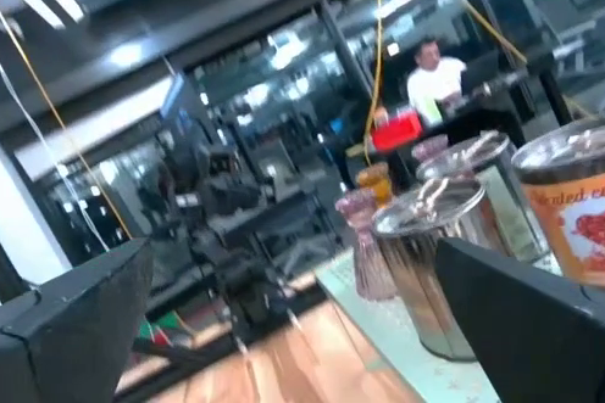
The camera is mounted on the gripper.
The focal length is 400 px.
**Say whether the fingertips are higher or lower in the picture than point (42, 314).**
In the picture, the fingertips appear higher than point (42, 314).

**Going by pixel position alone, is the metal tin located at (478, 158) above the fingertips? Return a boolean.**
True.

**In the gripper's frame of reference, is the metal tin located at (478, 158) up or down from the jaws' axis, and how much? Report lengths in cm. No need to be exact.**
In the gripper frame, the vertical correction needed to align with the metal tin located at (478, 158) is 3 cm down.

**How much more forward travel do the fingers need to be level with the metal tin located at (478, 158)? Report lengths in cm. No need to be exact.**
That'd be 20 cm.

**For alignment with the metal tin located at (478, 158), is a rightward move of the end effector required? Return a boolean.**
true

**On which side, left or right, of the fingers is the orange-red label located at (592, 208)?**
The orange-red label located at (592, 208)? right.

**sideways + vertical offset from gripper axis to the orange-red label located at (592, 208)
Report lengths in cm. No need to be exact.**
You'd move 17 cm to the right and 3 cm down.

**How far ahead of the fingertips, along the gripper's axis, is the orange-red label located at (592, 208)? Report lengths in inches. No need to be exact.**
That'd be 4 in.

